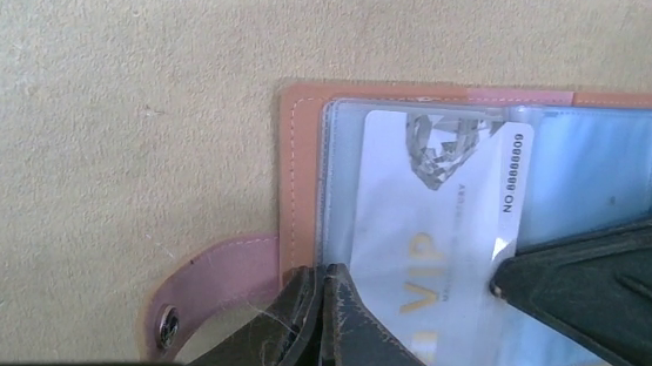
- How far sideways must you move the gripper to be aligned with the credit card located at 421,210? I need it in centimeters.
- Right: 2.9 cm.
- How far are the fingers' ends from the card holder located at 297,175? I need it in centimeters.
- Roughly 3.1 cm.
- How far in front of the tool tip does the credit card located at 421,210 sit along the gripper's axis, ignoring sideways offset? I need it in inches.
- Roughly 0.7 in.
